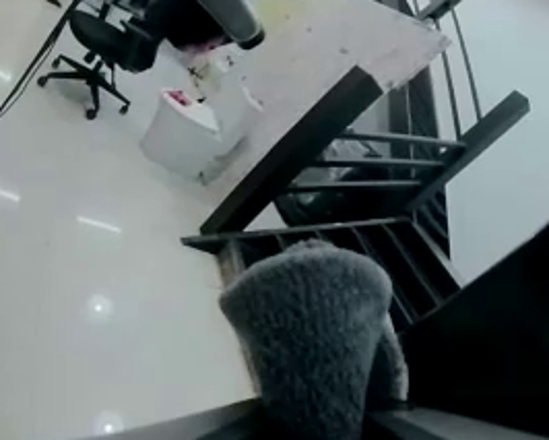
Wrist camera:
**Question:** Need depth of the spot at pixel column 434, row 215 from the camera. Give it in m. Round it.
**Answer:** Approximately 2.9 meters.

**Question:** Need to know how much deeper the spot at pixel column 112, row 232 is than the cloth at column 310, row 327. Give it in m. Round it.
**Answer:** Approximately 1.3 meters.

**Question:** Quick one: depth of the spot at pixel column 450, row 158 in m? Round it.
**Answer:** Looks like 2.0 meters.

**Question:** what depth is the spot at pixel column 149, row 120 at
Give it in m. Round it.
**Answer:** It's roughly 2.3 meters from the lens.

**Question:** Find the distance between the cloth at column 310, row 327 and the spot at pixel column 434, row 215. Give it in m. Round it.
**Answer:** Close to 3.2 meters.

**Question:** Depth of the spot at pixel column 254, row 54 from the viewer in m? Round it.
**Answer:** Roughly 2.7 meters from the viewpoint.

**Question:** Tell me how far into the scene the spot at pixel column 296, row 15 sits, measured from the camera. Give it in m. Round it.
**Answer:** Approximately 2.5 meters.

